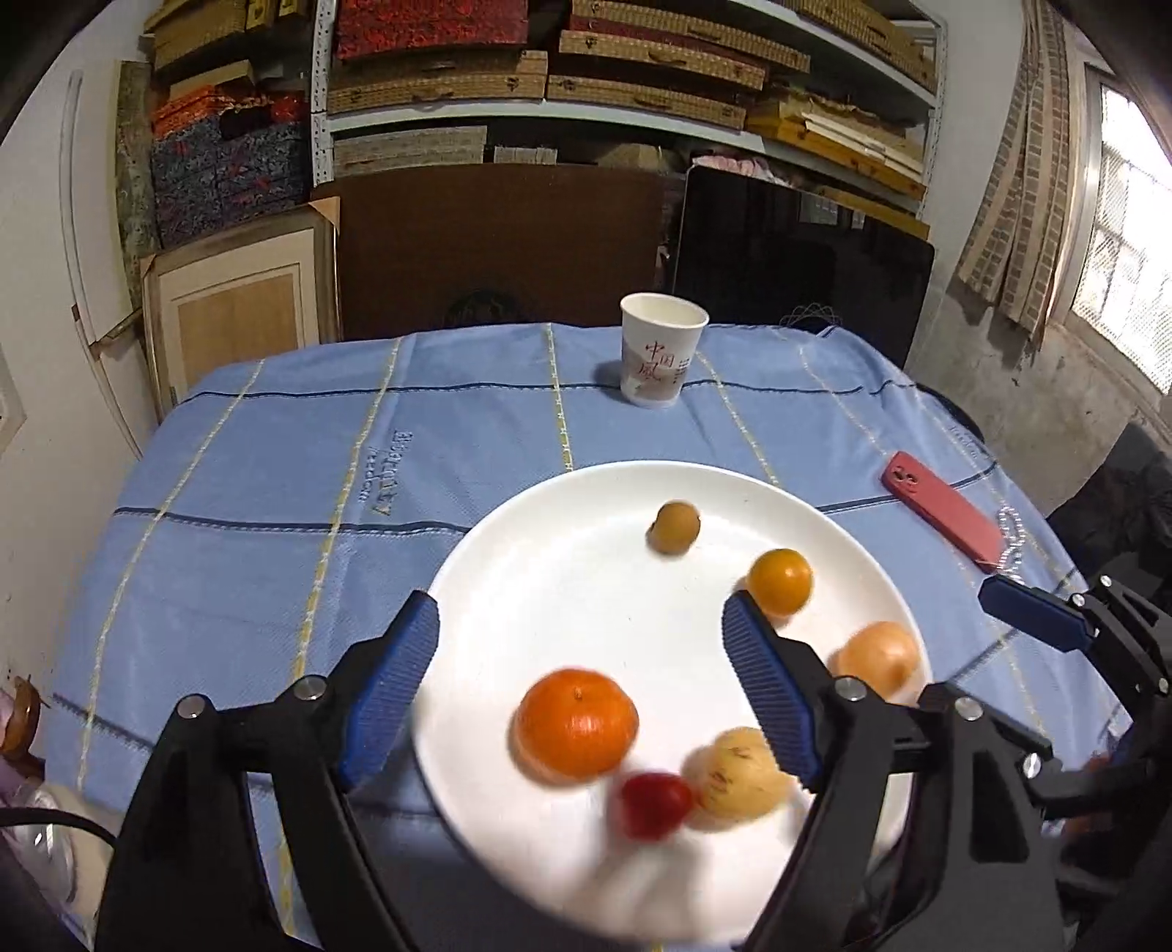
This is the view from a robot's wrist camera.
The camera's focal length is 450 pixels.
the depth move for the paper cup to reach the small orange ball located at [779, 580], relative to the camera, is closer
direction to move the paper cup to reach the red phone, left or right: right
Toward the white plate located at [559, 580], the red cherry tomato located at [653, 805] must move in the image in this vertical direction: up.
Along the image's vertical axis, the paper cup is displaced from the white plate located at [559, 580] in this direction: up.
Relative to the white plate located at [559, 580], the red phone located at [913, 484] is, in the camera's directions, 31.5 cm right, 5.0 cm up and 9.5 cm forward.
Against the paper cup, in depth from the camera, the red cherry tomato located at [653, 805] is closer.
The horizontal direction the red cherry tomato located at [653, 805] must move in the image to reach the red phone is right.
